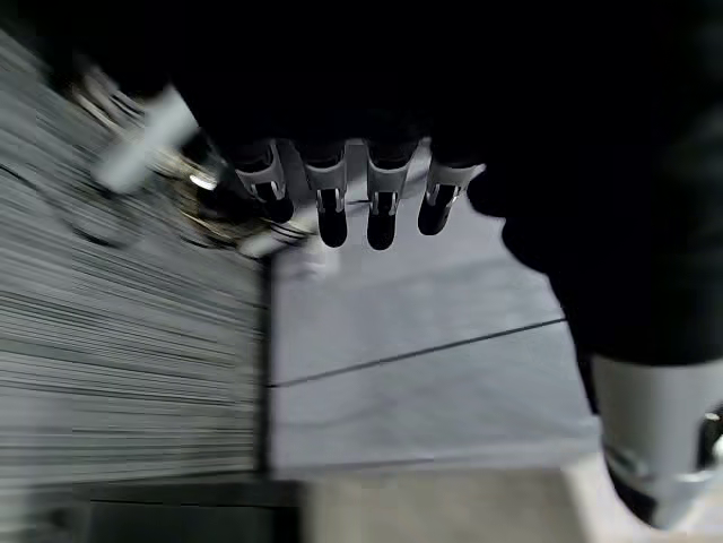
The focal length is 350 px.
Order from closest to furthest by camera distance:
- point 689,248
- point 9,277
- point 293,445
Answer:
point 689,248, point 9,277, point 293,445

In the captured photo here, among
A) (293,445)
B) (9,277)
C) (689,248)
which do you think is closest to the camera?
(689,248)

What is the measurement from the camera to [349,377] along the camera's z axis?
0.795 m

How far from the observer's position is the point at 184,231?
0.794m

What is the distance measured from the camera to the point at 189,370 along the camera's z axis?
2.457 feet

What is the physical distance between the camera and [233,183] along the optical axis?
852 mm

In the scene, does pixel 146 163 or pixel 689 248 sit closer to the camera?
pixel 689 248

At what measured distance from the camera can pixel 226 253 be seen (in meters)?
0.867

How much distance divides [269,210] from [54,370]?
0.642 metres

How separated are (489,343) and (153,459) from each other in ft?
2.176

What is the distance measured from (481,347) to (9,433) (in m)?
0.761

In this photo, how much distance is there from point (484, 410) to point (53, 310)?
0.748 metres

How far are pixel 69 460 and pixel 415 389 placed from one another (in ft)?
1.939

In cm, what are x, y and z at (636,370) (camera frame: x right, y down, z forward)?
(7.2, 2.1, 9.5)

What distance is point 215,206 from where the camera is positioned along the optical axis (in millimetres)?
867

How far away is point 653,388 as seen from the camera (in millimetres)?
95

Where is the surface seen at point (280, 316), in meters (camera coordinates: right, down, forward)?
(-0.239, 0.067, 0.958)

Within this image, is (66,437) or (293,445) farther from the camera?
(293,445)

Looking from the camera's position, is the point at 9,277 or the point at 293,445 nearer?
the point at 9,277

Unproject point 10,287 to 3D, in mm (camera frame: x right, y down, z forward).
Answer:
(-556, -6, 547)

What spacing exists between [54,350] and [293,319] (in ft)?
1.554

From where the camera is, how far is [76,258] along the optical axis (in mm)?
624

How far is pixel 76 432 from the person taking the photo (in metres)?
0.576
